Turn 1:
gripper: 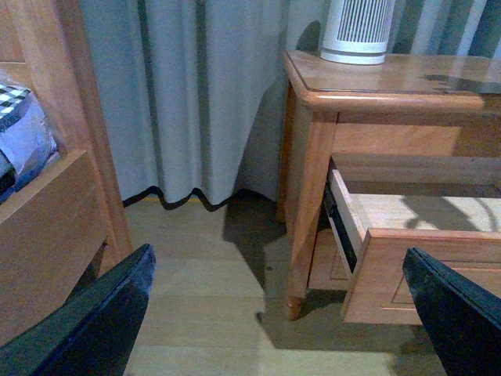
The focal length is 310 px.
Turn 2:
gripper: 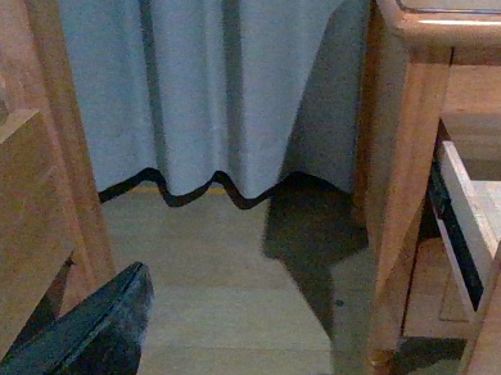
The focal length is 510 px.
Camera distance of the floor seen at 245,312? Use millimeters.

778 millimetres from the camera.

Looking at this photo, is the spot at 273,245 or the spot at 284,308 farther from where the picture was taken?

The spot at 273,245 is farther.

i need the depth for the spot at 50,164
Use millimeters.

It's 522 millimetres away.

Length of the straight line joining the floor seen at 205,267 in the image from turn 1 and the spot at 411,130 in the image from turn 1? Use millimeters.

Approximately 564 millimetres.

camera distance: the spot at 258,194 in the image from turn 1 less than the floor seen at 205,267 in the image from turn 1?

Nope.

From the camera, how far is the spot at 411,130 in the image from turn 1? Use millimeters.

Estimated at 435 millimetres.

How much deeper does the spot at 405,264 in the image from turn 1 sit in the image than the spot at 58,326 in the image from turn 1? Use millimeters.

My estimate is 36 millimetres.

